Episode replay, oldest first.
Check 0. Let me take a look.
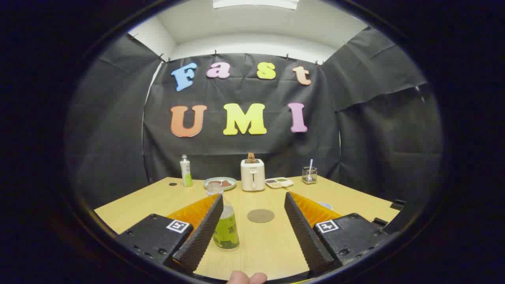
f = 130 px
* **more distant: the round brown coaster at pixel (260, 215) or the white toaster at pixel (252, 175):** The white toaster.
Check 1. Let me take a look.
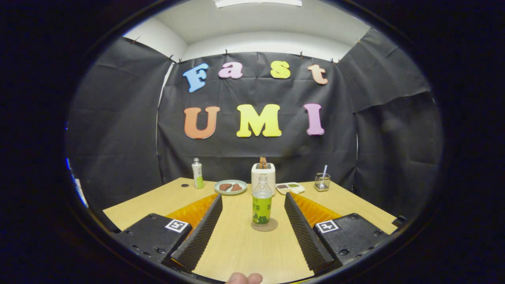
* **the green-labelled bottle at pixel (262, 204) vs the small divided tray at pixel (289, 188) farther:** The small divided tray.
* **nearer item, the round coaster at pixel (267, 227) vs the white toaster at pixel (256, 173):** The round coaster.
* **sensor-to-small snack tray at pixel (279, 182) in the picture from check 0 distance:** 73 centimetres.
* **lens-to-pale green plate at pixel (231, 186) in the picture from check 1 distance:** 76 centimetres.
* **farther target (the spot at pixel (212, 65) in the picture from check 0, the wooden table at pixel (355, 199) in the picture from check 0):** The spot at pixel (212, 65) in the picture from check 0.
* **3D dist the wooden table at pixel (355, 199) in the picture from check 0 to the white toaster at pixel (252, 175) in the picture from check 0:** 54 centimetres.
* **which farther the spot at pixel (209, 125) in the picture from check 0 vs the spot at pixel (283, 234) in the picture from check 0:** The spot at pixel (209, 125) in the picture from check 0.
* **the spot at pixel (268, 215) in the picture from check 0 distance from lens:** 38 centimetres.
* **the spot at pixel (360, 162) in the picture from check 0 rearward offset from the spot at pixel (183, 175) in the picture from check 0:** 18 centimetres.
